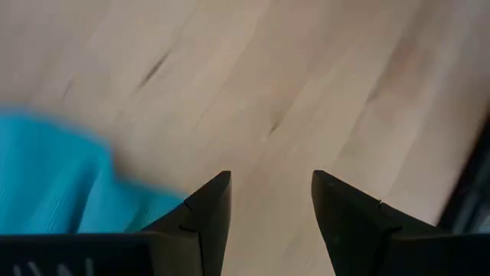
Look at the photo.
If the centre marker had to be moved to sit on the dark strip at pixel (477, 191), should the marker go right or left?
right
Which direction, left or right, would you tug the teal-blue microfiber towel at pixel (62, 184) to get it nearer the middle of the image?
right
